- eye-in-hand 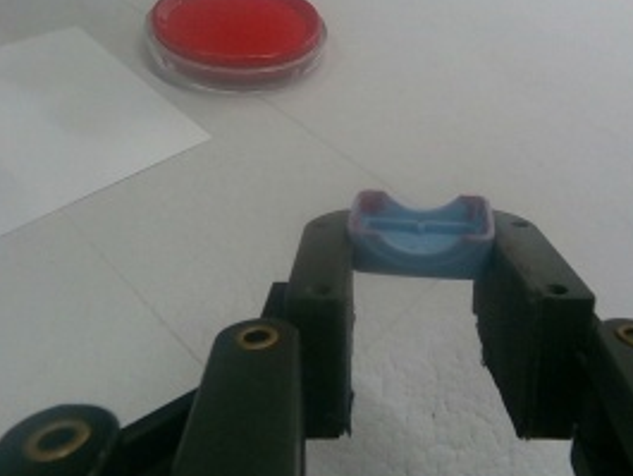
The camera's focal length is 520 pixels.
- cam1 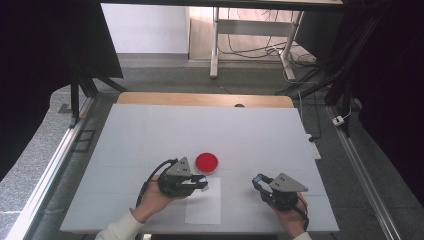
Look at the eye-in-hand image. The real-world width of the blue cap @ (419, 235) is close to 11 mm.
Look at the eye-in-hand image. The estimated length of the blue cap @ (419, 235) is 23 mm.
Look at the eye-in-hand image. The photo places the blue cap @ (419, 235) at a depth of 81 mm.
